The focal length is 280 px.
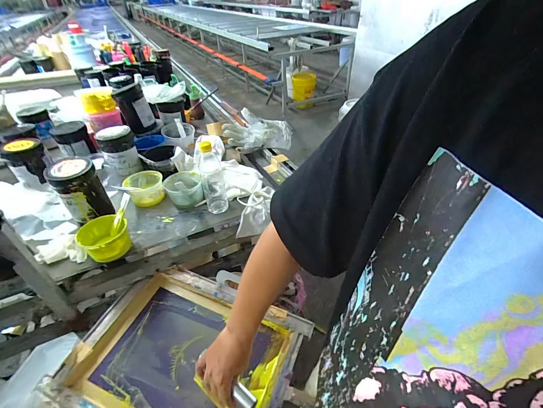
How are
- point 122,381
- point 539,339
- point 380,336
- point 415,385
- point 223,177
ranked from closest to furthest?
point 539,339
point 415,385
point 380,336
point 122,381
point 223,177

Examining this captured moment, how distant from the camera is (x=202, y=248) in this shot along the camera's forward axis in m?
0.817

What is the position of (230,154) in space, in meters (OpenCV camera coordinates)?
(-0.153, -0.185, 1.053)

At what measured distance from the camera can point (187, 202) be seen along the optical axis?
2.809ft

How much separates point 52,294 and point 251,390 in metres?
0.494

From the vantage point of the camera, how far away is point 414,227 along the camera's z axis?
202 mm

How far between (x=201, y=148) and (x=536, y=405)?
0.711 metres

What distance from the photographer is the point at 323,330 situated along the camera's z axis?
139.4 centimetres

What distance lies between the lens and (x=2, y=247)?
530 mm

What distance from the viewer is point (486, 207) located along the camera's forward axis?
15.8cm

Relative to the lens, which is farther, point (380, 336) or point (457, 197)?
point (380, 336)

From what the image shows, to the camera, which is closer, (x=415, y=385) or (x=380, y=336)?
(x=415, y=385)

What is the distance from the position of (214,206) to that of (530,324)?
0.753 m

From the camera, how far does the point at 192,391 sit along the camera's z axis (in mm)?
614

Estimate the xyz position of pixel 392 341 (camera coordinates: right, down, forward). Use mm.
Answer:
(100, 114, 233)

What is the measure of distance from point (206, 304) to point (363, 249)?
0.603 metres

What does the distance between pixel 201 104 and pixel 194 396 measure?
1295mm

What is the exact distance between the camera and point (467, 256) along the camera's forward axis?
16.7 cm

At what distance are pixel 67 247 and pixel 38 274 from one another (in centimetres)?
13.8

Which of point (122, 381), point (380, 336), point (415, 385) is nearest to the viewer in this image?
point (415, 385)

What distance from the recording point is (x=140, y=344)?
684 mm

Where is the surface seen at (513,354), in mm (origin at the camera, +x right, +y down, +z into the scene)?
(136, 84, 157)
